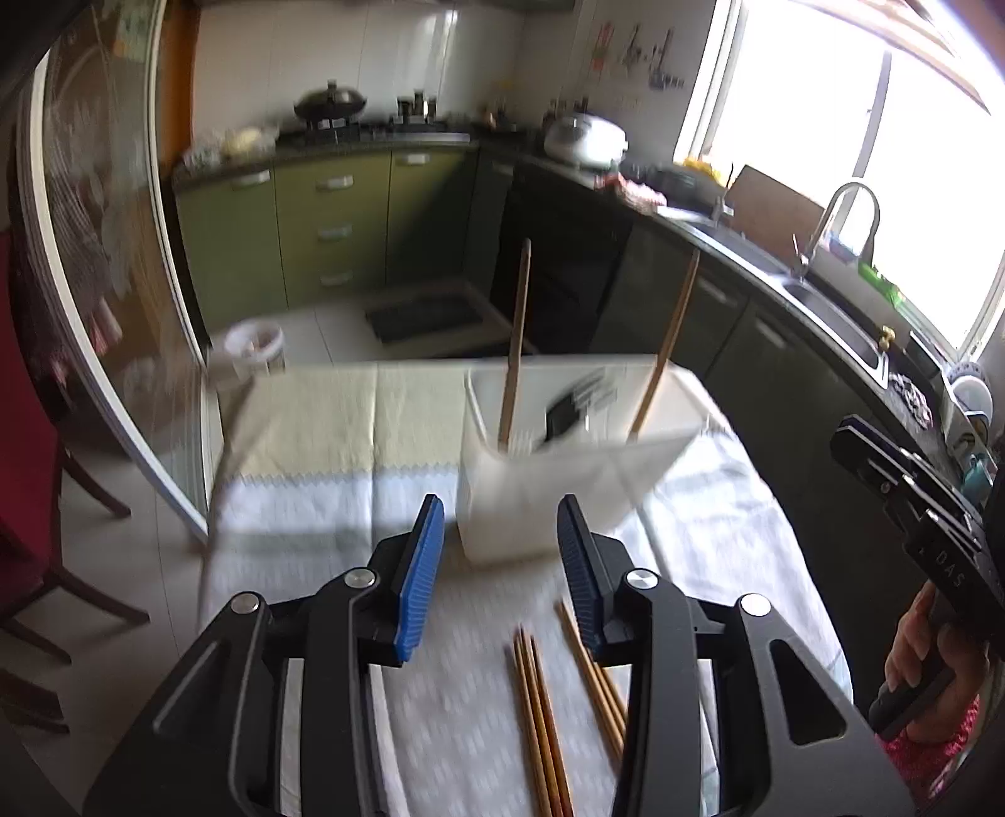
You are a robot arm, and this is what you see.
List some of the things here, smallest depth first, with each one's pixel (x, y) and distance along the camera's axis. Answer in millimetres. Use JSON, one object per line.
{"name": "white plastic bin", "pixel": [507, 504], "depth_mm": 214}
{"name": "wooden chopstick", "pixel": [603, 709], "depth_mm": 217}
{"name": "metal faucet", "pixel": [805, 259], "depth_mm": 847}
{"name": "wooden cutting board", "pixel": [769, 212], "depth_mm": 979}
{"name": "stainless steel sink", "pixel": [733, 242], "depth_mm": 1033}
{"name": "white rice cooker", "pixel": [585, 140], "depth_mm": 1157}
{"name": "white trash can", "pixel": [250, 348], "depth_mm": 1251}
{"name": "gas stove", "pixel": [400, 129], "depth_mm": 1334}
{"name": "dark floor mat", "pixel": [420, 316], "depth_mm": 1715}

